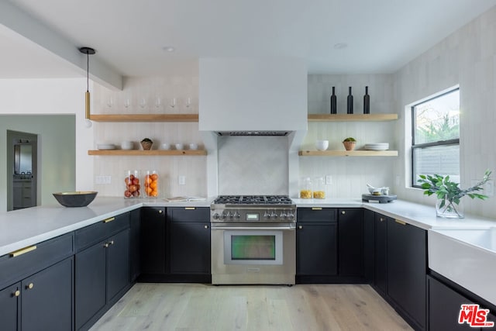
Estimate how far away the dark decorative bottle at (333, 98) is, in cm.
370.1
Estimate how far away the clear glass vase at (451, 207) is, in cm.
228.5
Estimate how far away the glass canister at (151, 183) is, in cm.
370.5
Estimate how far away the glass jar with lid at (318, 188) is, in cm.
385.5
